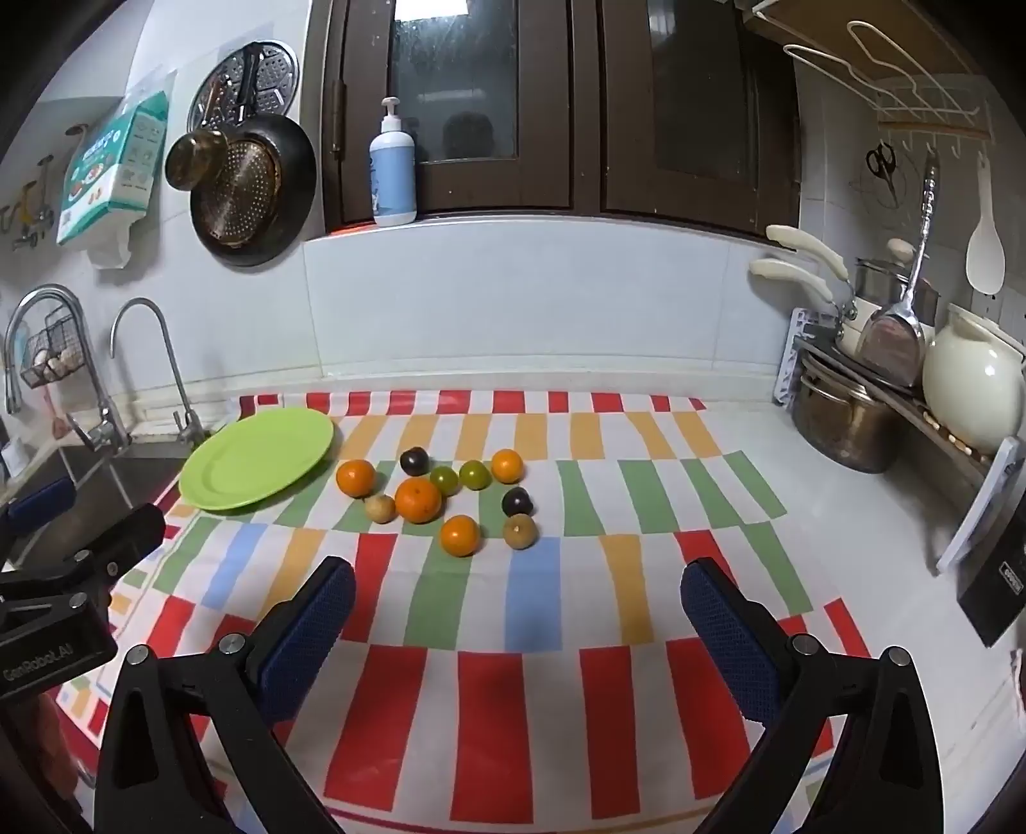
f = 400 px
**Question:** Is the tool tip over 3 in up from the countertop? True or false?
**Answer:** True.

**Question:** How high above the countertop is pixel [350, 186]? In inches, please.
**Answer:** 12.7 in.

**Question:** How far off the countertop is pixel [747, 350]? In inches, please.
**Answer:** 3.1 in.

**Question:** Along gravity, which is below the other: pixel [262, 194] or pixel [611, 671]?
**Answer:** Pixel [611, 671].

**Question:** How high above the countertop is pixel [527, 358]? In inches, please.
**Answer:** 2.2 in.

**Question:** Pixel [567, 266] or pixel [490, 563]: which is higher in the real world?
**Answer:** Pixel [567, 266].

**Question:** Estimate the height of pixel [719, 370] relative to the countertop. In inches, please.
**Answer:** 1.8 in.

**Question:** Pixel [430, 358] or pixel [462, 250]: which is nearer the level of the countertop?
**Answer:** Pixel [430, 358].

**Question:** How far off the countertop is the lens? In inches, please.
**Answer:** 9.4 in.

